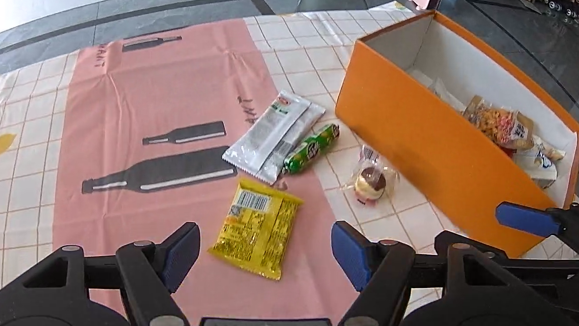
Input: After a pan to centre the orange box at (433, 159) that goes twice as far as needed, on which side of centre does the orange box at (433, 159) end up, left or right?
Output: left
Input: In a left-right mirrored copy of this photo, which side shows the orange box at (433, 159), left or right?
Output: left
